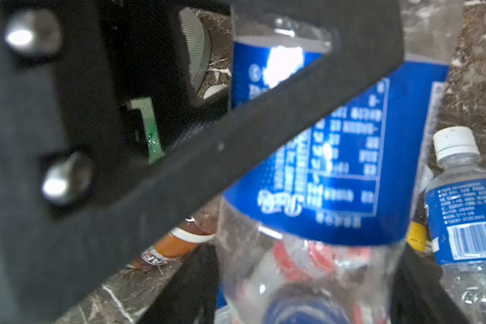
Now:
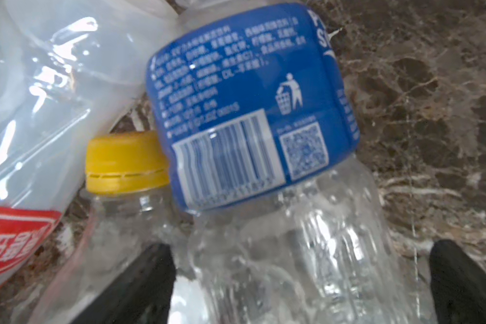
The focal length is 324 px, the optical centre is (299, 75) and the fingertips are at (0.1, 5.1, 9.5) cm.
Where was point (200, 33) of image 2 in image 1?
[466, 183]
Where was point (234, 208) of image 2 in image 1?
[481, 262]
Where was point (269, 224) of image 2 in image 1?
out of view
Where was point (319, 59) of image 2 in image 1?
out of view
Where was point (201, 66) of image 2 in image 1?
[467, 196]
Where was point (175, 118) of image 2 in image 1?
[451, 215]
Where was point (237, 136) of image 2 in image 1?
[482, 229]
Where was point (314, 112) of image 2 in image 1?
out of view
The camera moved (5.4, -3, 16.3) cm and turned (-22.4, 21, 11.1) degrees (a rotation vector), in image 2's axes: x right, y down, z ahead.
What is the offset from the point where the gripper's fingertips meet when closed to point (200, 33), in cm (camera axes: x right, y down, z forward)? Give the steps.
Match in image 1: (466, 183)
Lens distortion: small
Without the rotation = (466, 183) rotated by (22.4, -21, -11.1) degrees = (334, 29)
Disparity in x = 334 − 200 = 134 px
Pixels from centre = 334 − 299 = 35 px
Depth = (focal length × move right − pixels from centre × move ahead) ÷ disparity = (324 × 5.4 − 35 × 16.3) ÷ 134 = (1749.6 − 570.5) ÷ 134 = 1179.1 ÷ 134 = 8.8 cm
Right of the camera = (x − centre x) × depth ÷ focal length = (200 − 299) × 8.8 ÷ 324 = -2.7 cm
Down from the camera = (y − centre y) × depth ÷ focal length = (33 − 75) × 8.8 ÷ 324 = -1.1 cm
From the fingertips = (right, down, depth) − fingertips = (-2.7, -1.1, 8.8) − (0.1, 5.1, 9.5) = (-2.8, -6.2, -0.7) cm
Between the fingers? no
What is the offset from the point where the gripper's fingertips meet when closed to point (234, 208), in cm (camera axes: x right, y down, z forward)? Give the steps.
Match in image 1: (481, 262)
Lens distortion: small, but non-square pixels can throw off triangulation
Depth ≈ 8.6 cm
Right of the camera ≈ -1.7 cm
Down from the camera ≈ 3.3 cm
From the fingertips = (right, down, depth) − fingertips = (-1.7, 3.3, 8.6) − (0.1, 5.1, 9.5) = (-1.8, -1.8, -0.9) cm
Between the fingers? no
